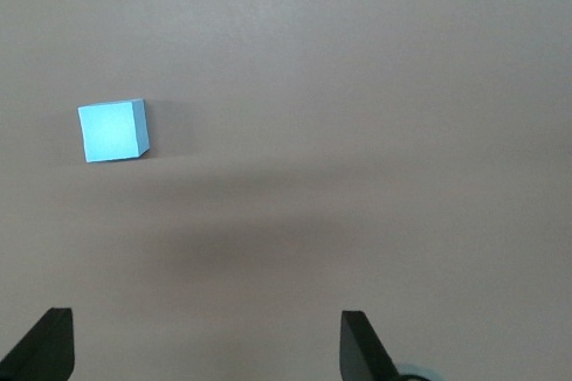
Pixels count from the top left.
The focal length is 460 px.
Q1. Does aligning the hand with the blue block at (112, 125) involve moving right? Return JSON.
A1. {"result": false}

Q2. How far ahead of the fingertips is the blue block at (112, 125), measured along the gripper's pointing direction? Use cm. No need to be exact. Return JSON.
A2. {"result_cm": 33}

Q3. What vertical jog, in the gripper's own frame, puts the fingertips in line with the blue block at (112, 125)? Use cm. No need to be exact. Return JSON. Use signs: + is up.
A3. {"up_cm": 6}

